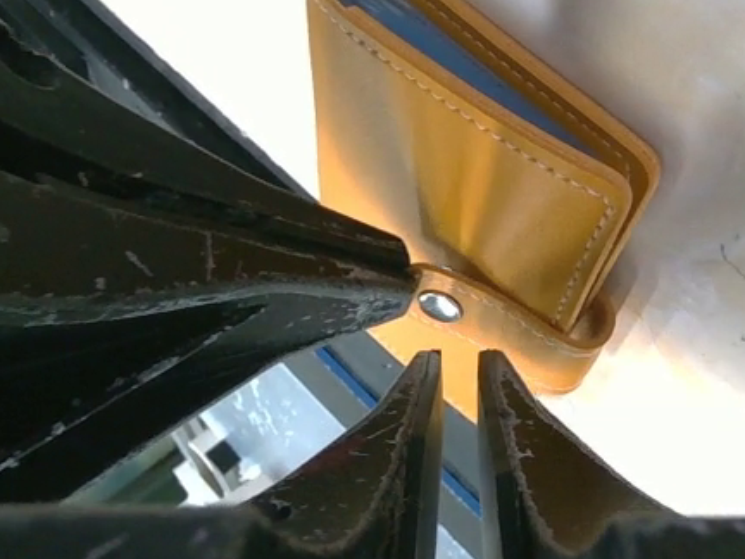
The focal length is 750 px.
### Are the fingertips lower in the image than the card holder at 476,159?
Yes.

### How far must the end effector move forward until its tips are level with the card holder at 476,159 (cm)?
1.3 cm.

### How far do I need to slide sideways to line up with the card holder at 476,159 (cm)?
Right: 0.3 cm.

